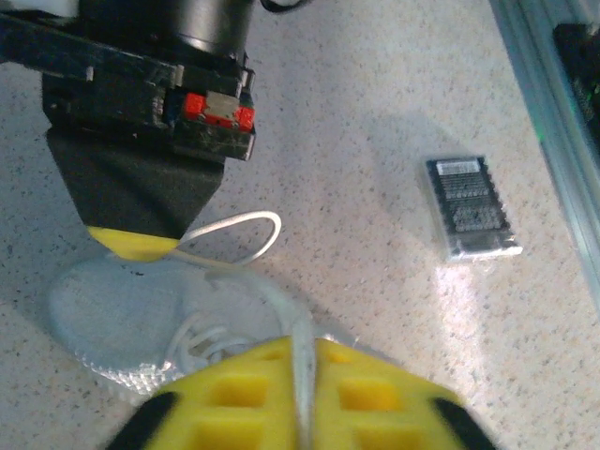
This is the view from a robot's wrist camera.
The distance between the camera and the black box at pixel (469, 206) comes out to twenty-eight centimetres.
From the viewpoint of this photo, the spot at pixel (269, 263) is twenty-six centimetres away.
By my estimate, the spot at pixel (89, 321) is twenty-one centimetres from the camera.
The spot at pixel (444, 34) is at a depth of thirty-seven centimetres.
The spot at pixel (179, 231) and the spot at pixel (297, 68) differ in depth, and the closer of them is the spot at pixel (179, 231).
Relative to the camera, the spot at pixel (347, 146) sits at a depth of thirty-one centimetres.
